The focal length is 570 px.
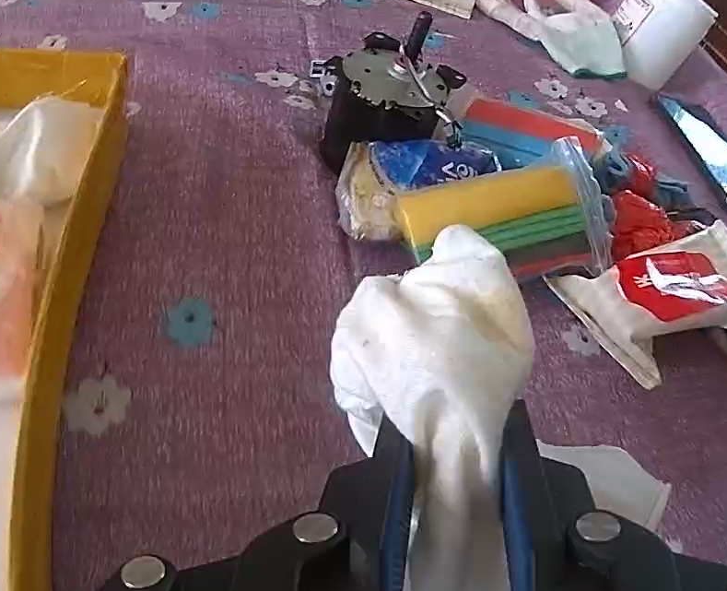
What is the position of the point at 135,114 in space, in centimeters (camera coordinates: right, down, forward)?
(-13.0, -9.7, 28.8)

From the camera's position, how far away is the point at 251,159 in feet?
0.934

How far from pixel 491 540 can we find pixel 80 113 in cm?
24.0

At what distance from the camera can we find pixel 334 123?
0.279 m

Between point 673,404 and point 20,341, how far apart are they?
0.907ft

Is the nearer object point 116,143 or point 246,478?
point 246,478

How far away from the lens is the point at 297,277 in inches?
9.55

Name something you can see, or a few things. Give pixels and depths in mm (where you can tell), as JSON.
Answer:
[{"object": "purple flowered tablecloth", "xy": [239, 202], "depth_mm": 264}, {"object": "yellow-rimmed tray", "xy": [45, 276]}, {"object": "bag", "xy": [506, 211], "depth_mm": 235}, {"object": "white cloth", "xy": [441, 333]}, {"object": "black motor", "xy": [381, 91], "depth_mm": 260}]

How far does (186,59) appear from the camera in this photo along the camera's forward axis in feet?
1.079

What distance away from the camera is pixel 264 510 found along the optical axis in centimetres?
17.7

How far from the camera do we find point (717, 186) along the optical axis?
1.259 feet

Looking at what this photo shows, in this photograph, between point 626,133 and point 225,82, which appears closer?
point 225,82

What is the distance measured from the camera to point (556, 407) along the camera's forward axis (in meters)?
0.227

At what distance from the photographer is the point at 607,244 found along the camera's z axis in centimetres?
24.8

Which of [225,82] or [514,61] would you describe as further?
[514,61]

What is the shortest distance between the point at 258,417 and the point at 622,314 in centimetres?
15.7

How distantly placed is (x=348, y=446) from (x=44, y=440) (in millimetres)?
105

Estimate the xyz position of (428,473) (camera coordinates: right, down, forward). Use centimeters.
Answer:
(1.2, 3.5, 10.6)
